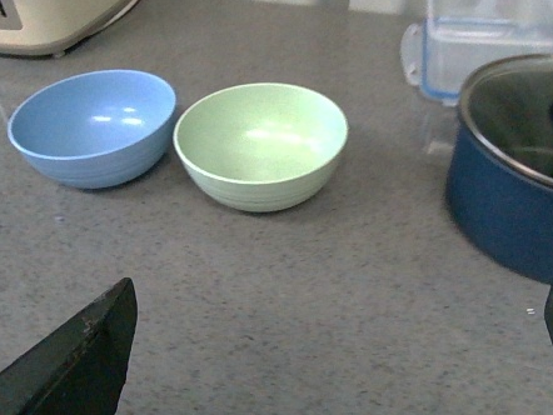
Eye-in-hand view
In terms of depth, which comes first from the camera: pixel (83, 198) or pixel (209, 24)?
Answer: pixel (83, 198)
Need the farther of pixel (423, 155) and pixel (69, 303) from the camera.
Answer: pixel (423, 155)
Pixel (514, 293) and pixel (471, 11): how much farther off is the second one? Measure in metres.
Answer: ~0.284 m
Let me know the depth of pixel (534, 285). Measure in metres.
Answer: ~0.325 m
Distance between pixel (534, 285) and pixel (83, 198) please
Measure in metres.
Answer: ~0.342 m
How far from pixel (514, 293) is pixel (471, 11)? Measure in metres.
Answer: ~0.424 m
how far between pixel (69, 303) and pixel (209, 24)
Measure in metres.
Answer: ~0.444 m
